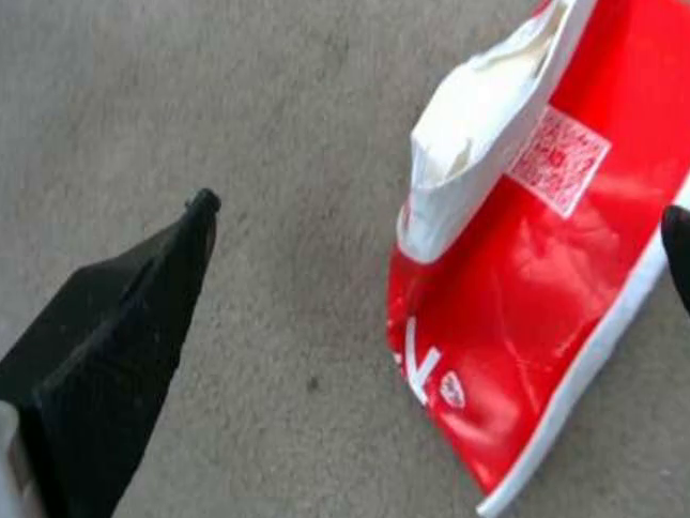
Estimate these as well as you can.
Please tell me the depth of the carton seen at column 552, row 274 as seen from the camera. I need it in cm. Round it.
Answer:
15 cm.
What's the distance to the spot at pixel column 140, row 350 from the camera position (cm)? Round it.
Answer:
Approximately 10 cm.
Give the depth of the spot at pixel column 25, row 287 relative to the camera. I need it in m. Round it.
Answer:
It's 0.24 m away.
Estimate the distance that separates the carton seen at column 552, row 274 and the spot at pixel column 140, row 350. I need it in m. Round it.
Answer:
Around 0.11 m, point to point.
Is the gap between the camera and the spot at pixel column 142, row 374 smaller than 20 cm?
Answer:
Yes
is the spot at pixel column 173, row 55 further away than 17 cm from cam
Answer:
Yes
